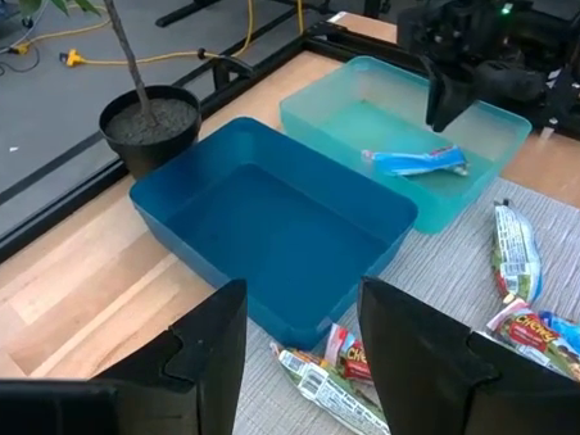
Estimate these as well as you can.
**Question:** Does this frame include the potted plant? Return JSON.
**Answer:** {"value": true}

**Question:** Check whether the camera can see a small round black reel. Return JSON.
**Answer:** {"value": false}

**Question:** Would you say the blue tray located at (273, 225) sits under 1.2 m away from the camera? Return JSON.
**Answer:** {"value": true}

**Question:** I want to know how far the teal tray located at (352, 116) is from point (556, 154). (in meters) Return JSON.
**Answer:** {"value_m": 0.274}

